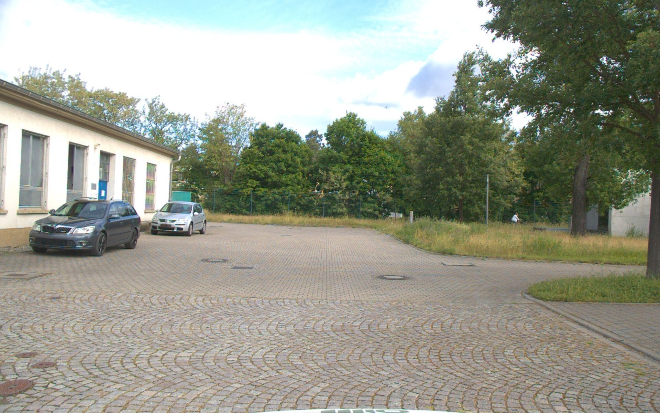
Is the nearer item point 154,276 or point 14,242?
point 154,276

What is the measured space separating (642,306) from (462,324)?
360 centimetres

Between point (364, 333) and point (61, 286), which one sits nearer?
point (364, 333)

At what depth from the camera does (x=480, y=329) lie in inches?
281

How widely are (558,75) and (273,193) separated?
47568 mm

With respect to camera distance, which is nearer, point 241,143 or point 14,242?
point 14,242

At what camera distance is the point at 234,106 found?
59452 millimetres

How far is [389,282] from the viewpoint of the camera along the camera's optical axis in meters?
11.7

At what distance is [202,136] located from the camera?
195 ft

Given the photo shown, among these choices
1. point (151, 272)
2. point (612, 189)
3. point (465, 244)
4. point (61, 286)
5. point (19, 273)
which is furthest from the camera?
point (612, 189)

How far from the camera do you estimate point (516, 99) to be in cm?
1078

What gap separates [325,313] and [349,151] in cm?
5243

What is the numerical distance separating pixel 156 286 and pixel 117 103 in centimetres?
5155

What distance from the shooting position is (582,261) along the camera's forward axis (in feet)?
57.1

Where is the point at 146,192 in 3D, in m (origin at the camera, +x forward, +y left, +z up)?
(27.12, 9.24, 0.49)

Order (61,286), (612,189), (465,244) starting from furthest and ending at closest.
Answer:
(612,189), (465,244), (61,286)

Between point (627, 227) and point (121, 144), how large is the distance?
3089 centimetres

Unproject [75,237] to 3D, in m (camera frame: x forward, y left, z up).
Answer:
(14.25, 6.68, -0.85)

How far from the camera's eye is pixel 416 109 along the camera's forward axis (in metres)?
60.1

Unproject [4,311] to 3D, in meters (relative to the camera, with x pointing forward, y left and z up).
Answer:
(7.45, 4.44, -1.38)

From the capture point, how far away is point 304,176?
196 feet

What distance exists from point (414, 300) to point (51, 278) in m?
6.85

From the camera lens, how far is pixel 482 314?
26.8ft
